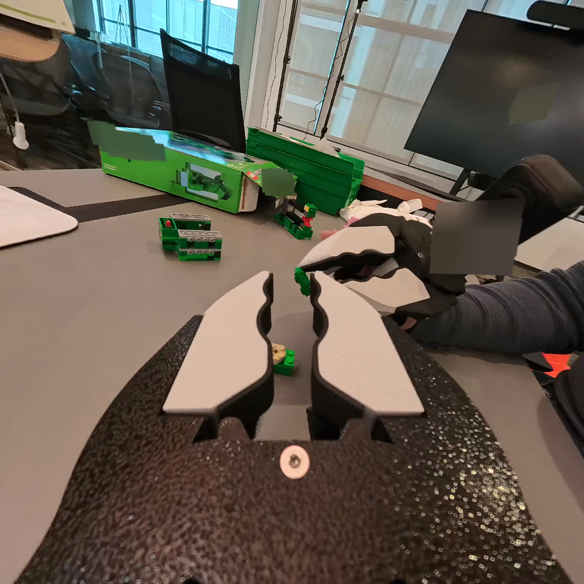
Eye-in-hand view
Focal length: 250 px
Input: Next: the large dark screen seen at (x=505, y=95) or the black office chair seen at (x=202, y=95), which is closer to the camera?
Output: Going with the black office chair.
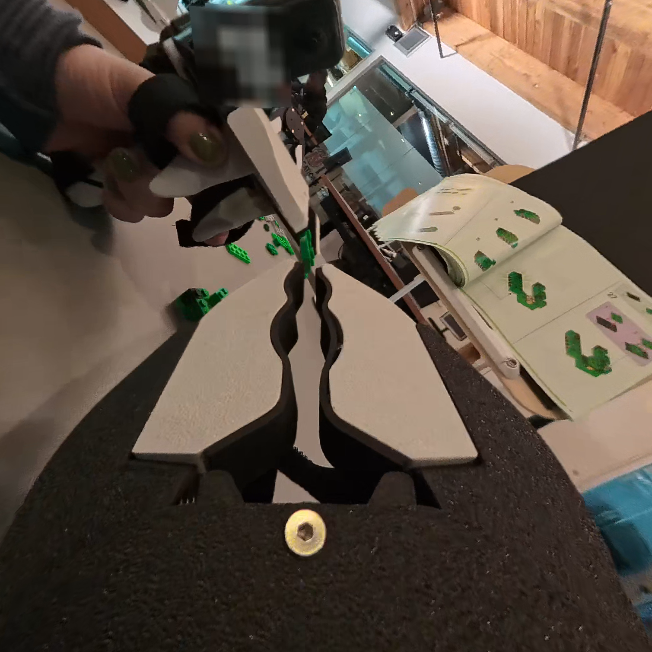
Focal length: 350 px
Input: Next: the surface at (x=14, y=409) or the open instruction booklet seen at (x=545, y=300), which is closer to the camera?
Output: Going with the surface at (x=14, y=409).
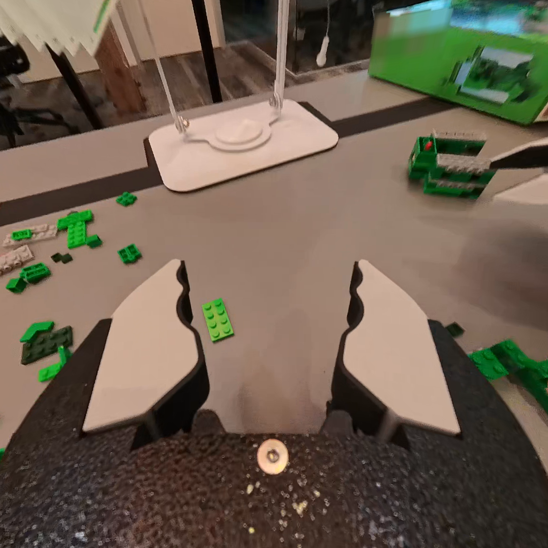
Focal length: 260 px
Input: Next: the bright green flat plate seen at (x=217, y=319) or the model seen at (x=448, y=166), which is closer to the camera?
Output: Going with the bright green flat plate.
